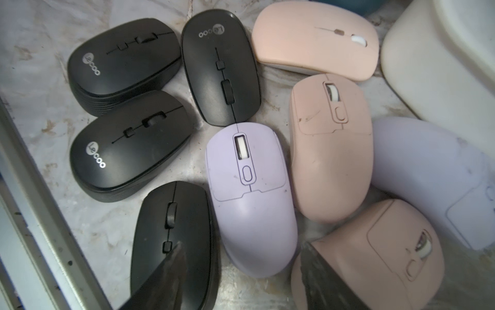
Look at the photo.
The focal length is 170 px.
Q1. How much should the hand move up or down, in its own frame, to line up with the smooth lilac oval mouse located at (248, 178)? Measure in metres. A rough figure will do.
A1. You'd move 0.02 m up.

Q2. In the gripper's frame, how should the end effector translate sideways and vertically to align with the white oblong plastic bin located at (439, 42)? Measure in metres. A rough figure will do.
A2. It's 0.13 m right and 0.10 m up.

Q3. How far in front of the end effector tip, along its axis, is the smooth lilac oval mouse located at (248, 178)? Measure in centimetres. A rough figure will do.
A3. Looks like 3 cm.

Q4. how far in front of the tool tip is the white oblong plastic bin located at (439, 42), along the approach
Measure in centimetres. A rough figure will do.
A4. I'd say 7 cm.

